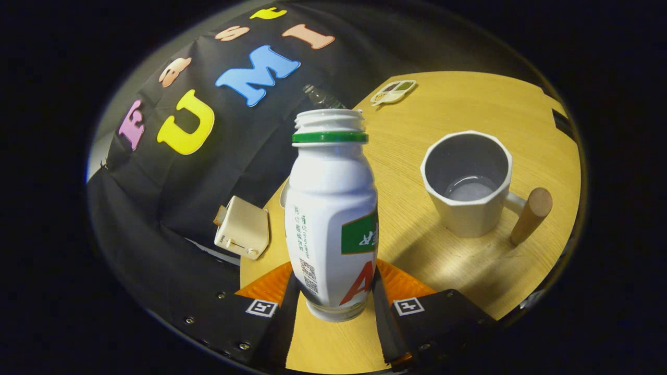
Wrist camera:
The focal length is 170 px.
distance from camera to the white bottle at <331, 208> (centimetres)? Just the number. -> 7.3
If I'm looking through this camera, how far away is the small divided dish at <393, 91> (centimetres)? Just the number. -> 49.7
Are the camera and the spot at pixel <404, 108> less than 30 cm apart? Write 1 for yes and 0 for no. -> 0
